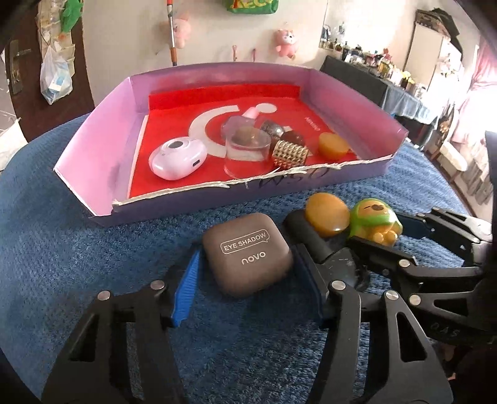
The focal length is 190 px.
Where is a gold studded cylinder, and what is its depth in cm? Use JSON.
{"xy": [289, 154], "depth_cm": 16.4}
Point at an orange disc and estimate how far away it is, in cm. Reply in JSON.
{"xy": [326, 212], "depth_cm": 13.2}
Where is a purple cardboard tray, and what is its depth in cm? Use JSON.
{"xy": [95, 166], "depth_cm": 12.3}
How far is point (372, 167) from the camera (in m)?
0.161
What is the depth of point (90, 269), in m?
0.100
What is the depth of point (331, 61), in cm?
111.7
